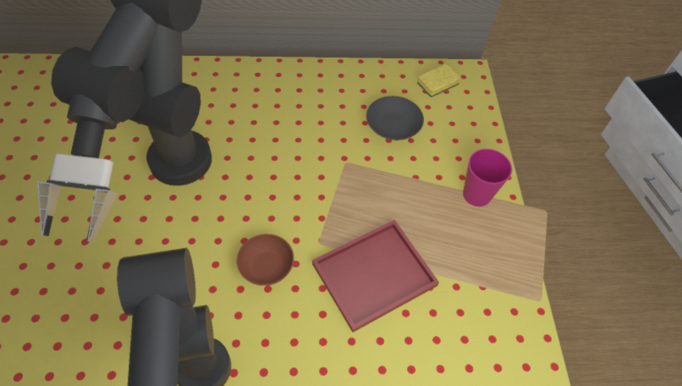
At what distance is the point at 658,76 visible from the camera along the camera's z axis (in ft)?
5.47

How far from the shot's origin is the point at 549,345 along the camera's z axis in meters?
0.99

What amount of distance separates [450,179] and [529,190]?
2.803 ft

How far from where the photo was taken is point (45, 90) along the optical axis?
1288 millimetres

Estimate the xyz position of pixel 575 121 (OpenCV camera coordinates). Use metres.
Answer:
(0.933, -0.284, 2.122)

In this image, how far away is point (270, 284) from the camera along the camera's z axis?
100.4cm

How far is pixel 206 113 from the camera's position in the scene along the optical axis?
1.27 m

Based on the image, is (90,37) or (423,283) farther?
(90,37)

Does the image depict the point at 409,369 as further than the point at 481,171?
No

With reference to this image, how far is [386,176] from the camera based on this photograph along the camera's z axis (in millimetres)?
1190

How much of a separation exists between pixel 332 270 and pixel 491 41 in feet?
5.53

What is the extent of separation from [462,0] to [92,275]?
3.466ft

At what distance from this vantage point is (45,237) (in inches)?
42.27

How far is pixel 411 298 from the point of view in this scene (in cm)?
102.0

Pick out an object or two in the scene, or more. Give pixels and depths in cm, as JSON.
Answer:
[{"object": "cup", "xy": [487, 171], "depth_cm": 115.1}, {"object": "bowl", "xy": [394, 118], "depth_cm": 128.1}, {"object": "sponge", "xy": [438, 80], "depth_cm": 132.7}]

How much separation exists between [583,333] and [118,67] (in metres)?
1.49

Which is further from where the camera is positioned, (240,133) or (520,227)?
(240,133)

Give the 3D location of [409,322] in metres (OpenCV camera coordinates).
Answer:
(0.128, 0.243, 1.007)
